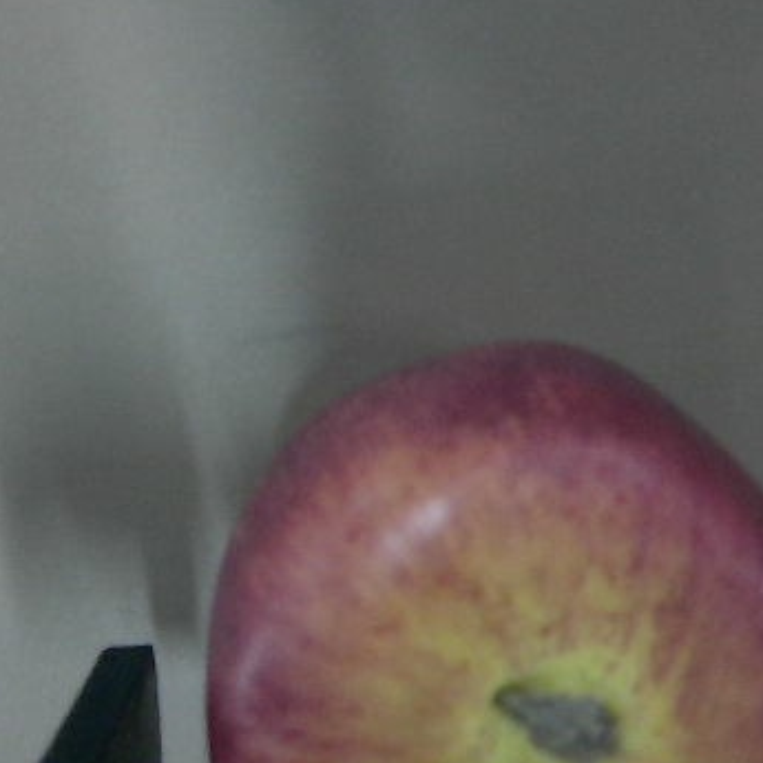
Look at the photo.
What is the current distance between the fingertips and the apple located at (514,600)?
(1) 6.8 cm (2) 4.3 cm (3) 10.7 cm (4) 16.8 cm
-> (1) 6.8 cm
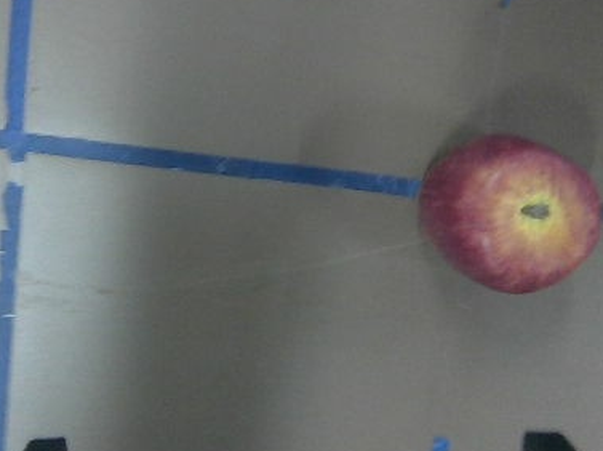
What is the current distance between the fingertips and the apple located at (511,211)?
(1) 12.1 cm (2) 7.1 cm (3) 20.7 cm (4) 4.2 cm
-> (3) 20.7 cm
